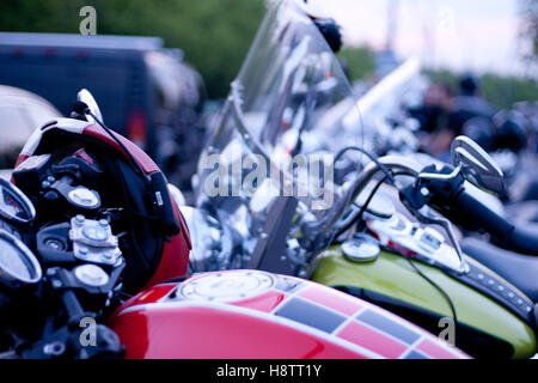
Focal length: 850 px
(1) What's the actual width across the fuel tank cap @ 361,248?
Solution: 0.07 m
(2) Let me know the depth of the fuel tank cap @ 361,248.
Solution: 1.55 m
